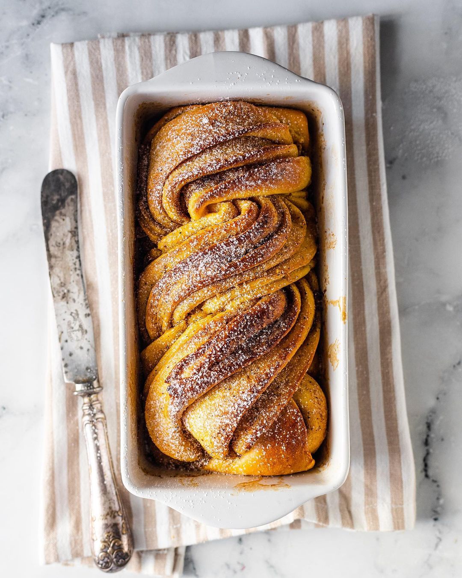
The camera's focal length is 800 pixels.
Relative to the camera, the point at x=145, y=314 sits at a depth of 474 mm.
The tarnished metal blade at x=67, y=276 has a depth from the camera of 512 mm.
In the real scene, the antique butter knife at x=82, y=365 and the tarnished metal blade at x=67, y=276 are separated by 58 mm, point to point.
The depth at the ornate knife handle is 510 mm.
